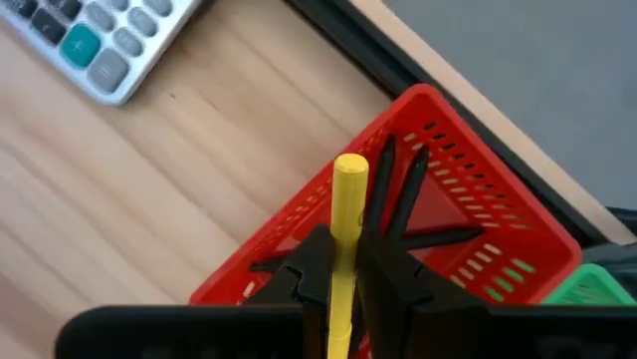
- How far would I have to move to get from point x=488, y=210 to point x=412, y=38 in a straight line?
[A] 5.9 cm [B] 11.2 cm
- [B] 11.2 cm
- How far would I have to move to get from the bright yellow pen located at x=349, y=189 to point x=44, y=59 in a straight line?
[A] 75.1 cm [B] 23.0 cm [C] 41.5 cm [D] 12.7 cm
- [B] 23.0 cm
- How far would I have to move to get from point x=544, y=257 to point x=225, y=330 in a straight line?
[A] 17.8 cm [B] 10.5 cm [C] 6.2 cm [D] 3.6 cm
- [A] 17.8 cm
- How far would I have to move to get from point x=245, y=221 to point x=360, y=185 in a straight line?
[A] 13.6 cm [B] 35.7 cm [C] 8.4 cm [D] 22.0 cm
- [A] 13.6 cm
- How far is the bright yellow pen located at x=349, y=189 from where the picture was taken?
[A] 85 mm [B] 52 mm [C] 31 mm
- [A] 85 mm
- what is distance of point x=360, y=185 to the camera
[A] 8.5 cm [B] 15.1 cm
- [A] 8.5 cm
